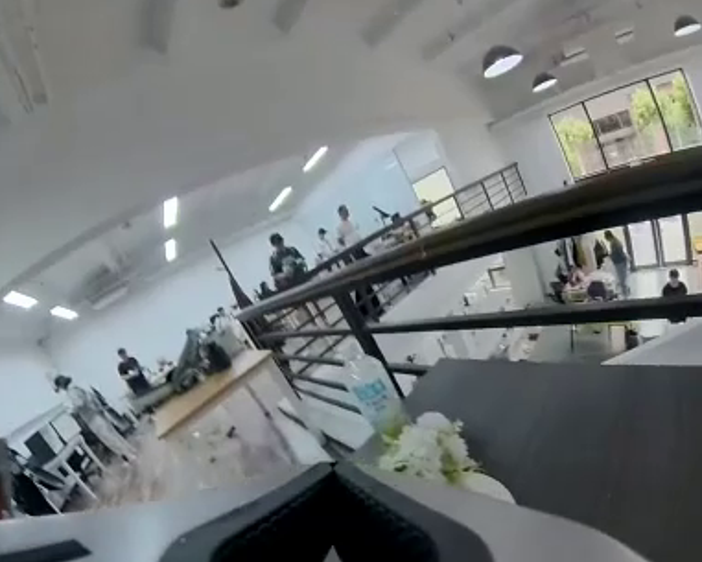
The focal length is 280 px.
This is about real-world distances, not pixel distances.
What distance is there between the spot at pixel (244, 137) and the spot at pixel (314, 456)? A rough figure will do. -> 299 cm
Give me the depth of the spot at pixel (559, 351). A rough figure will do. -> 416 cm
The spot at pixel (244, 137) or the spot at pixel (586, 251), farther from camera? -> The spot at pixel (586, 251)
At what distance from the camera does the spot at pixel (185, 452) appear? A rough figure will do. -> 255 cm
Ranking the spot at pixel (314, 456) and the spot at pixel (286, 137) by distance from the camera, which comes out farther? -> The spot at pixel (286, 137)
